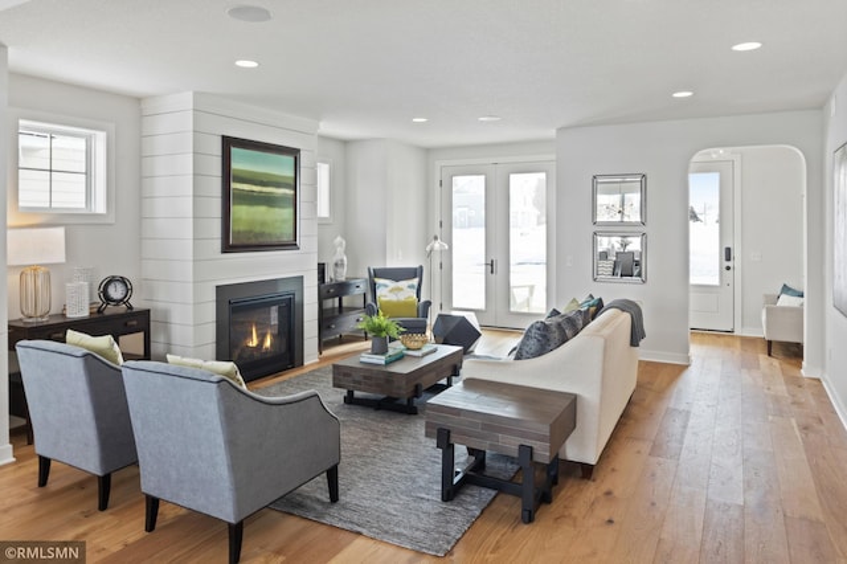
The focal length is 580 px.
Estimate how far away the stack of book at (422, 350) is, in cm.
473.8
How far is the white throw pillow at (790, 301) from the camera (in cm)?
657.4
